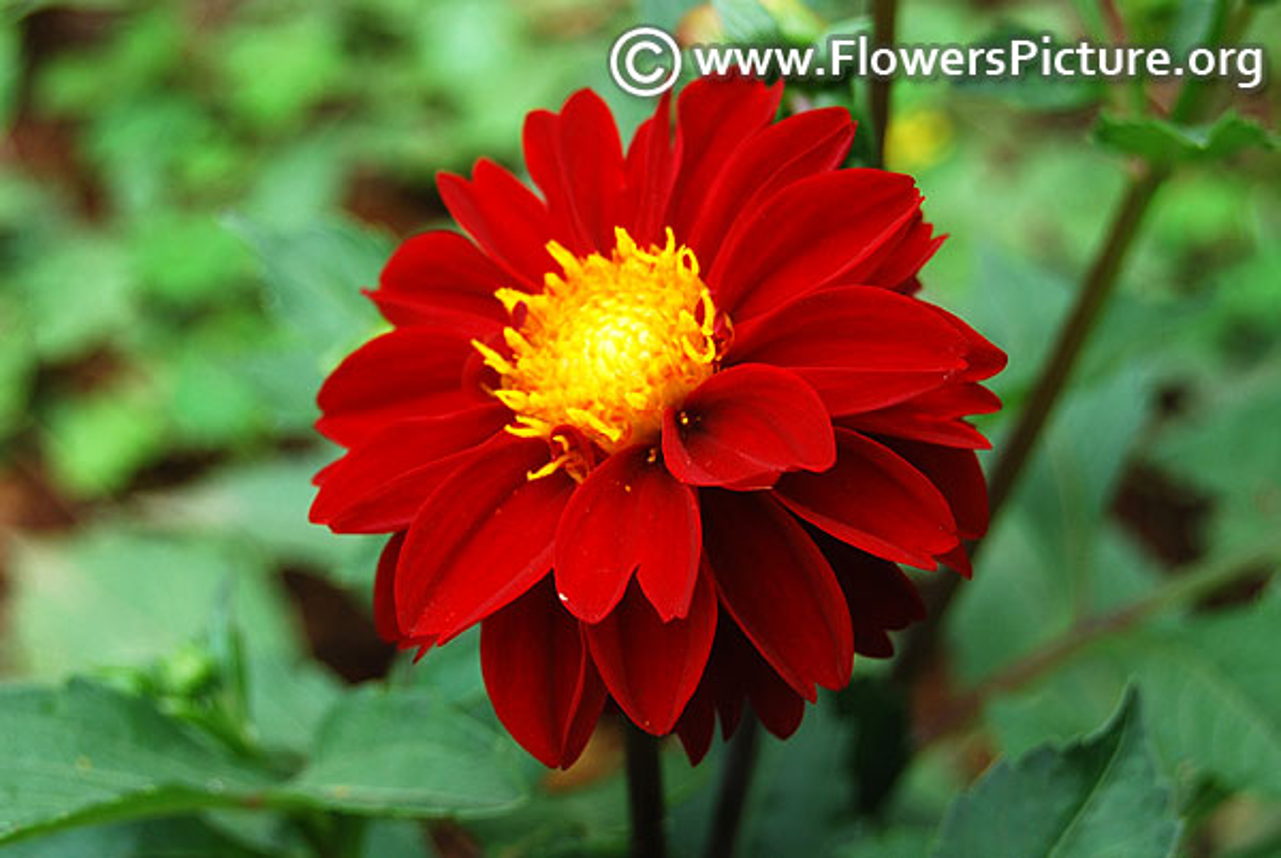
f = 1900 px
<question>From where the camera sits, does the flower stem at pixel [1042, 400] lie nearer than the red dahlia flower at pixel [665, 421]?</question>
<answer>no</answer>
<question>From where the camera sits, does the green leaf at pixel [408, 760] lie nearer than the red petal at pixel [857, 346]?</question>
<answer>no</answer>
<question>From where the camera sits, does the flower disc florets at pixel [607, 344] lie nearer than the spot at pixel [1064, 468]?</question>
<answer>yes</answer>
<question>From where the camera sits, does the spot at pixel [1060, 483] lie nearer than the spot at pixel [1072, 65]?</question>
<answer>no</answer>
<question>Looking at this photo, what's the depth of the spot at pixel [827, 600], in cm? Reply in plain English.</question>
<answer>The distance between the lens and the spot at pixel [827, 600] is 19.1 centimetres.</answer>
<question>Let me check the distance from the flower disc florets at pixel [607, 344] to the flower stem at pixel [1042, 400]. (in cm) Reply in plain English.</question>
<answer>distance from the flower disc florets at pixel [607, 344] to the flower stem at pixel [1042, 400] is roughly 8.9 centimetres</answer>
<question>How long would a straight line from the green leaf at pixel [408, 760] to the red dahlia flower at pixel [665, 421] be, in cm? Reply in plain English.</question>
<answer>The segment joining the green leaf at pixel [408, 760] and the red dahlia flower at pixel [665, 421] has a length of 5.7 centimetres.</answer>
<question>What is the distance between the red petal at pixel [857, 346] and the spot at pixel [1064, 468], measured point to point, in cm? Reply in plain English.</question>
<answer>The actual distance between the red petal at pixel [857, 346] and the spot at pixel [1064, 468] is close to 14.9 centimetres.</answer>
